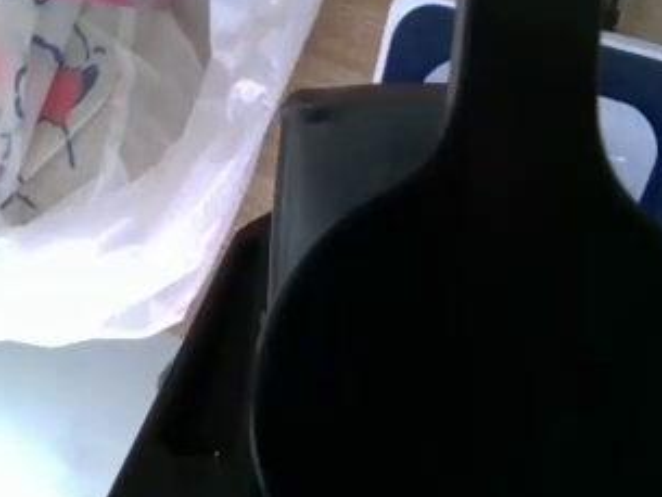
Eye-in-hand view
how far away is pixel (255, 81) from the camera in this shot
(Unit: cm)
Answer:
I'd say 27.0 centimeters.
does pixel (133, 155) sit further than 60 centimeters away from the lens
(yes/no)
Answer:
No
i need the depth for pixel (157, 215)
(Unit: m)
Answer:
Maybe 0.280 meters.
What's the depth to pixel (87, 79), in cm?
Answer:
The depth is 33.5 centimeters.
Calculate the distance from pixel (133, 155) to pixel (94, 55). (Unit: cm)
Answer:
Approximately 4.9 centimeters.
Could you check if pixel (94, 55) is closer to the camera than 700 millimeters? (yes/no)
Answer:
Yes
